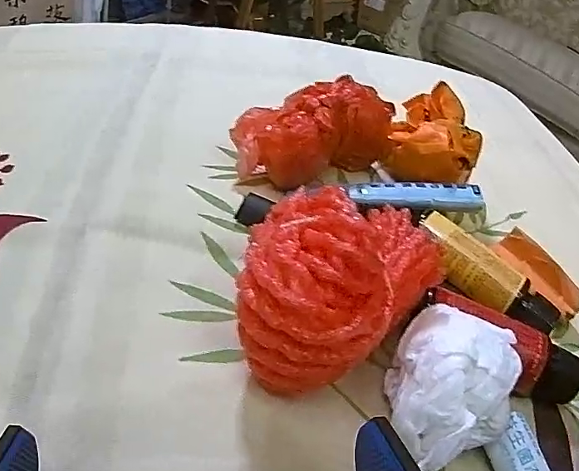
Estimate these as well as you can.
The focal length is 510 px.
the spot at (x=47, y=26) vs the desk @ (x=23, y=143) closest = The desk @ (x=23, y=143).
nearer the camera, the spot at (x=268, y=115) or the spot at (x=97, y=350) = The spot at (x=97, y=350).
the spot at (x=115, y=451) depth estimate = 126 mm.
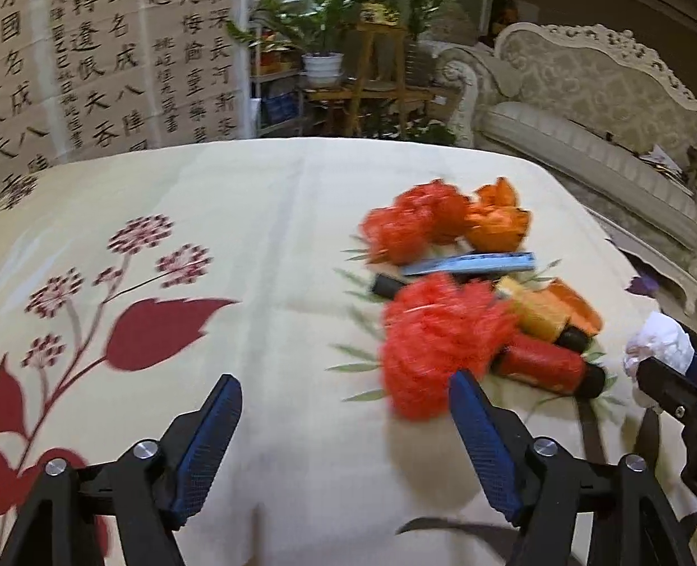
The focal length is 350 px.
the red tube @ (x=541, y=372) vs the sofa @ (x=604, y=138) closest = The red tube.
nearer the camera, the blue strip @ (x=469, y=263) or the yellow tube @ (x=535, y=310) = The yellow tube.
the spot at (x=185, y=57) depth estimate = 765 mm.
